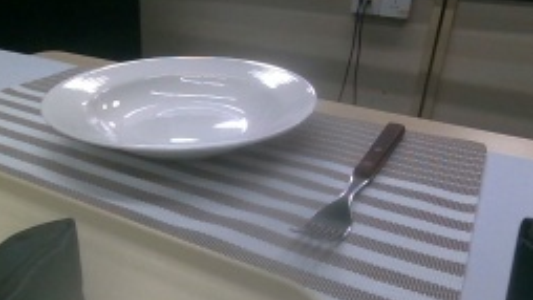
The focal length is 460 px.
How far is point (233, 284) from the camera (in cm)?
21.7
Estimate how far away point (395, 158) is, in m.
0.35
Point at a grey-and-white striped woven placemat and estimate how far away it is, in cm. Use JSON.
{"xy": [227, 200], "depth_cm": 29.0}
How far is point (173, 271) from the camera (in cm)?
22.6
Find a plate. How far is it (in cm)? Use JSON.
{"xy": [171, 105], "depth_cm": 40.7}
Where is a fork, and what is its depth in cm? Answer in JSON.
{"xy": [330, 225], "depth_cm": 26.7}
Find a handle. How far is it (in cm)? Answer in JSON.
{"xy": [382, 147], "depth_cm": 33.8}
